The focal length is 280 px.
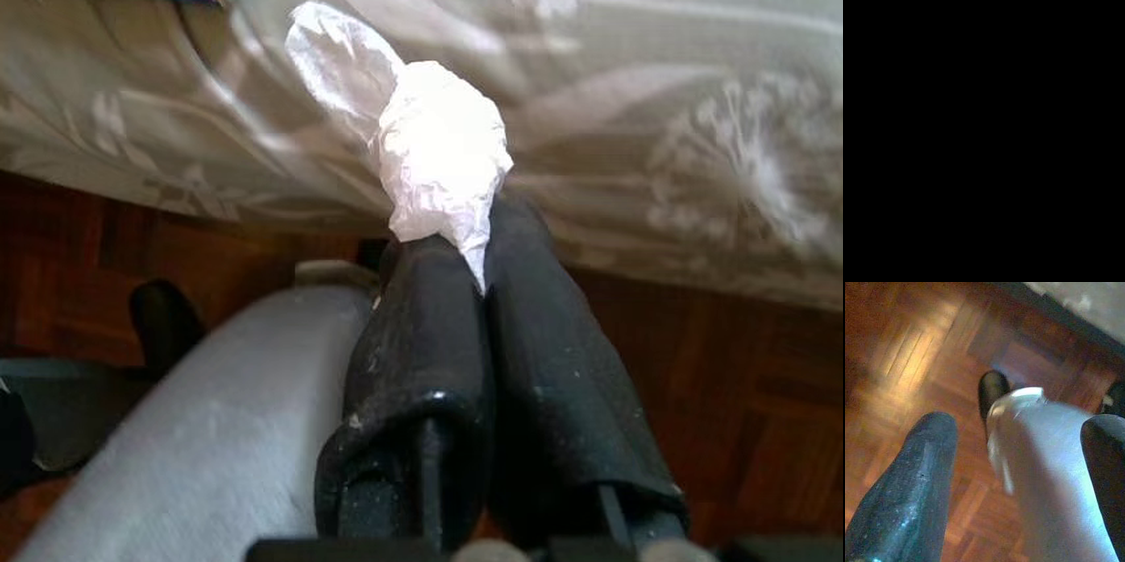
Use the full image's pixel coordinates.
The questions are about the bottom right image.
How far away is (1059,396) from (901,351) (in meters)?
0.367

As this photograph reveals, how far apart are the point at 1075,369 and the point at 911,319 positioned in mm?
374

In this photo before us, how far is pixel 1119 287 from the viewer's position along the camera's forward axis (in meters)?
0.314

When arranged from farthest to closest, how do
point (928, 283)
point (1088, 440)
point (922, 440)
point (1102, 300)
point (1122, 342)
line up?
point (928, 283) → point (1122, 342) → point (1102, 300) → point (1088, 440) → point (922, 440)

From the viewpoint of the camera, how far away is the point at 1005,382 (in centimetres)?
61.8

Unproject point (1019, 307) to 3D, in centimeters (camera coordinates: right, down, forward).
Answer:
(7.2, -24.7, 59.1)

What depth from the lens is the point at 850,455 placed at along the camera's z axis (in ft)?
2.186

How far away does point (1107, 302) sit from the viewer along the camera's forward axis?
0.353 m

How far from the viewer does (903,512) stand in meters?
0.058

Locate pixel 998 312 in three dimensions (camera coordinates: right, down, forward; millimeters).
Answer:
(27, -235, 594)

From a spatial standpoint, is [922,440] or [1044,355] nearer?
[922,440]

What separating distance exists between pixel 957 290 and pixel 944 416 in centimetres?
56.2

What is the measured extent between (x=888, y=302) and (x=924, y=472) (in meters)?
0.616

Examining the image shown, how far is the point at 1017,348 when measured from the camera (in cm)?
61.2

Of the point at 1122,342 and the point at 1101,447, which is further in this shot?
the point at 1122,342

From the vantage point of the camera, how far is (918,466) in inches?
2.63

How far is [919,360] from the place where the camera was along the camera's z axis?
0.618 meters
